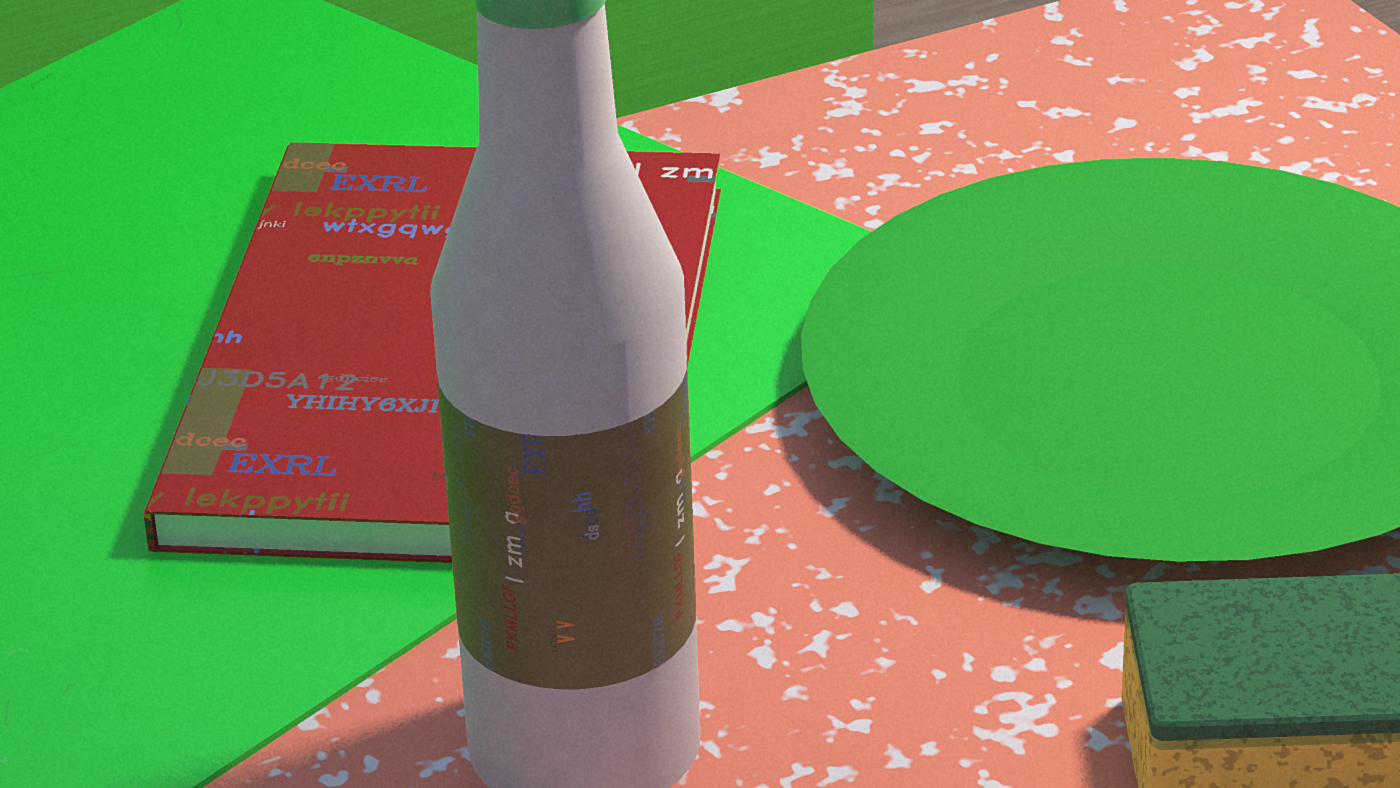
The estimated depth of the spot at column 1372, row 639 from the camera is 35.6 inches.
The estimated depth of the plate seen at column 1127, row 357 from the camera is 42.2 inches.
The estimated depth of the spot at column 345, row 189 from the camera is 45.1 inches.
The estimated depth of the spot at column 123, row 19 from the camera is 58.1 inches.
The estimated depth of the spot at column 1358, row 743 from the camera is 34.8 inches.
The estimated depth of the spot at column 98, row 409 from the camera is 42.2 inches.
